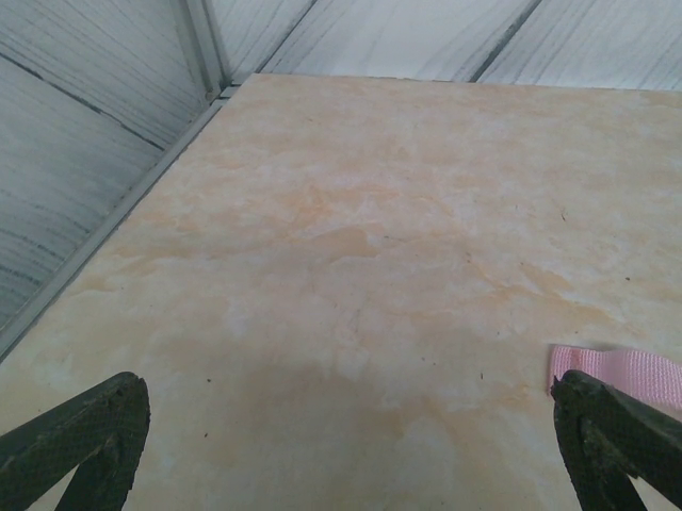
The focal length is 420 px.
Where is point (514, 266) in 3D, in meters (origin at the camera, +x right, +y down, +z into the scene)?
(0.097, 0.006, 0.229)

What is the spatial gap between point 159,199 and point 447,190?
198mm

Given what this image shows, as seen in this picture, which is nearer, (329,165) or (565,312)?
(565,312)

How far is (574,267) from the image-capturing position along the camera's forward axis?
225 mm

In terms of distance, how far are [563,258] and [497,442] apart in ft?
0.376

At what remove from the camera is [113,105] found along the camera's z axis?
1.247ft

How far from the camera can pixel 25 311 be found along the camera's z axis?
238 millimetres

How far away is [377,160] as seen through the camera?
30.7 centimetres

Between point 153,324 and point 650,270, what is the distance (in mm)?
264

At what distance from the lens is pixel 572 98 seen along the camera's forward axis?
34.6cm

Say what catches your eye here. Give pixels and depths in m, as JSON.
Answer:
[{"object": "flat pink webbing strap", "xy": [623, 373], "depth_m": 0.181}]

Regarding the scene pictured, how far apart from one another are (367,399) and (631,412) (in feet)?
0.413

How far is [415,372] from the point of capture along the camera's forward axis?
0.190 m

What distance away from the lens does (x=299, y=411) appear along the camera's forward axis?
18.1 centimetres

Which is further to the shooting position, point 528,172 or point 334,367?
point 528,172

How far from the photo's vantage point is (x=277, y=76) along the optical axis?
425 millimetres

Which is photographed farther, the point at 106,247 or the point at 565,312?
the point at 106,247

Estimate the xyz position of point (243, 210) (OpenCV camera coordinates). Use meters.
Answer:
(-0.063, -0.030, 0.278)
